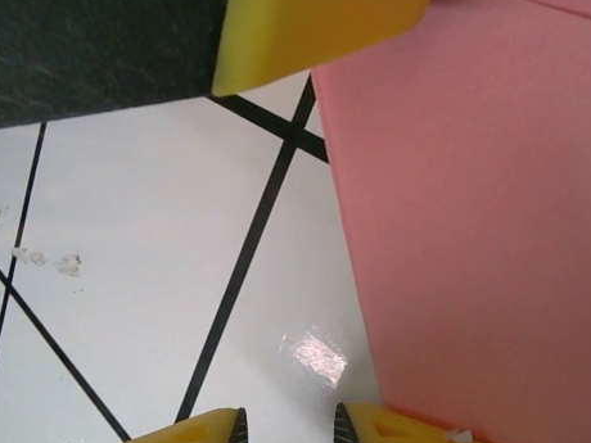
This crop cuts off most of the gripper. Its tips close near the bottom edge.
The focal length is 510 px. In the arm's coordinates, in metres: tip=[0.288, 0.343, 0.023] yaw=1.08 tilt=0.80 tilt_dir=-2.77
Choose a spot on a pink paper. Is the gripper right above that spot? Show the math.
Pink paper: at (510, 140)
Where the gripper would land: (329, 415)
Error right in the picture ≈ 0.037 m
Error up in the picture ≈ 0.049 m
Picture right, in the arm's axes = (cos(yaw), sin(yaw)) = (cos(1.08), sin(1.08)) = (0.471, 0.882)
Picture up, in the arm's axes = (-sin(yaw), cos(yaw)) = (-0.882, 0.471)
Move = error right × picture right + error up × picture up = 0.037 × (0.471, 0.882) + 0.049 × (-0.882, 0.471) = (-0.026, 0.056) m
Target = tip + move = (0.288, 0.343) + (-0.026, 0.056) = (0.262, 0.399) m
Length of the move = √((-0.026)² + 0.056²) = 0.062 m
Lined up (within 0.02 m)? 0.062 ≥ 0.02, so no
